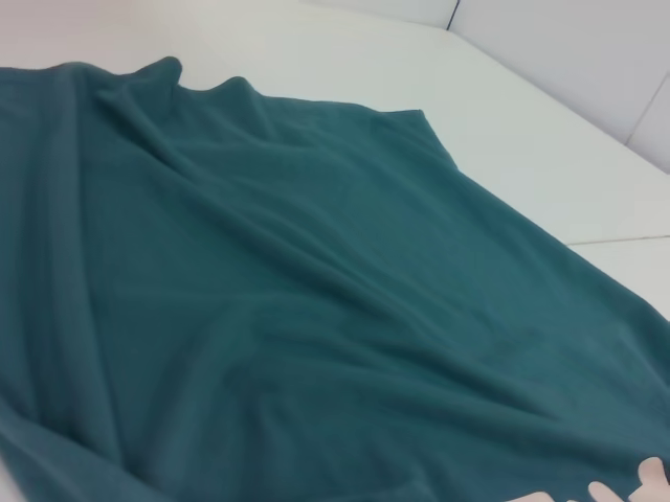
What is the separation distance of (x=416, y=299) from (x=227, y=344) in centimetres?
14.0

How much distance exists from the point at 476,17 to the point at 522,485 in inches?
36.20

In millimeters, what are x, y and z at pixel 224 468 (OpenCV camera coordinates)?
(-42, 86, 259)

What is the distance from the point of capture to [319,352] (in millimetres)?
330

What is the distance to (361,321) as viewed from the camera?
359 mm

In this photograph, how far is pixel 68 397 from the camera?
257 mm

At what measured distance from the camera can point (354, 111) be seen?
61.4cm

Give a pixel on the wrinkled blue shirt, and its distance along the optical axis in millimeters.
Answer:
(314,314), 353 millimeters

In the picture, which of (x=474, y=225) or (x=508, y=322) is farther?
(x=474, y=225)

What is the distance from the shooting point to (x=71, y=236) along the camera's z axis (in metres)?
0.333

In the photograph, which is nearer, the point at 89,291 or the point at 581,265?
the point at 89,291

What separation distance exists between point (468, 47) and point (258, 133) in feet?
2.108

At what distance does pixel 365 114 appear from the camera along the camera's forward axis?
615 mm

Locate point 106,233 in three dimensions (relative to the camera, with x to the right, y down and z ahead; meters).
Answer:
(-0.124, -0.012, 0.358)

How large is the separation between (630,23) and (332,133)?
1.763ft

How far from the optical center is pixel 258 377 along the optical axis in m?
0.304

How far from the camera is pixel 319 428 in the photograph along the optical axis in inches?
11.42

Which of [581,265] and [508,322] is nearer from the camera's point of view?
[508,322]
